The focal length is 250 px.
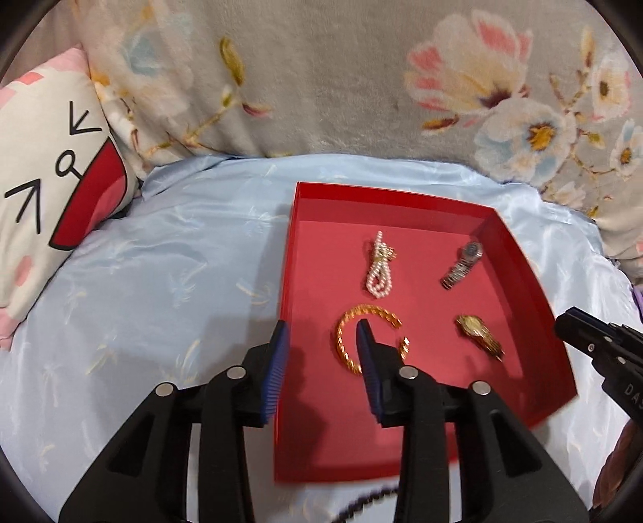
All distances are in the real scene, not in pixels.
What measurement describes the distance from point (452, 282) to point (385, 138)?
228 mm

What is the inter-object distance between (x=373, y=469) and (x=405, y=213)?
24.5 centimetres

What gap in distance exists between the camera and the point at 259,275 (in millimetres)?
220

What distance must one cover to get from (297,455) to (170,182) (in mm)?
386

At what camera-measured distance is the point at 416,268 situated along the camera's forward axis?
0.780 ft

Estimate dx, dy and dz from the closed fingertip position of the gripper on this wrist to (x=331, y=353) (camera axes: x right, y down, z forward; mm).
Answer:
(7, 34, 44)

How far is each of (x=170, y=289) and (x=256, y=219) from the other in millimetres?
116

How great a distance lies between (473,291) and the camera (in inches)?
8.83

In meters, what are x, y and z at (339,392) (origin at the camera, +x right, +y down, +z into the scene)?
(0.012, 0.092, 0.155)

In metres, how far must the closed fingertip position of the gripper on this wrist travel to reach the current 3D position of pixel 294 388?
0.062

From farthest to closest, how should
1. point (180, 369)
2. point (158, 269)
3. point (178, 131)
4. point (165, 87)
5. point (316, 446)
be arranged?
point (178, 131) → point (165, 87) → point (158, 269) → point (180, 369) → point (316, 446)

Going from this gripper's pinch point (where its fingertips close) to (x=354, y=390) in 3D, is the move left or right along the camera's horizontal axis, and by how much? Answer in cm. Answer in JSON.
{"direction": "right", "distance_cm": 2.4}

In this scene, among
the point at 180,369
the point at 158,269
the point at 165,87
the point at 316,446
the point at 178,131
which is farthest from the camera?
the point at 178,131

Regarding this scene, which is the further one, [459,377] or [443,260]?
[443,260]

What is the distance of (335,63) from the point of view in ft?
0.749

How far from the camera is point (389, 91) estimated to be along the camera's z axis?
0.841 feet

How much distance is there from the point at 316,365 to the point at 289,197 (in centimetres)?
19.1

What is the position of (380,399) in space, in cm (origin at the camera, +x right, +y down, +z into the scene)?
(1.9, 4.4, 6.9)

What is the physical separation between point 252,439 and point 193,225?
8.30 inches

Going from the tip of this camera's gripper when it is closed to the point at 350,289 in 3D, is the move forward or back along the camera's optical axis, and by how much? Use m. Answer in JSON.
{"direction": "forward", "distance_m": 0.084}

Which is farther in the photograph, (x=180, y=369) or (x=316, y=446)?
(x=180, y=369)

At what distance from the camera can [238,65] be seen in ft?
0.730

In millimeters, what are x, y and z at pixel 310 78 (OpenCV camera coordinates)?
(-14, -227, 247)

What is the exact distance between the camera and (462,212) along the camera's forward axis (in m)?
0.257

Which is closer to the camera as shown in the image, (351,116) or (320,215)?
(320,215)

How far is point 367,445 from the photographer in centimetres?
13.0

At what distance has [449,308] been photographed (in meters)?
0.209
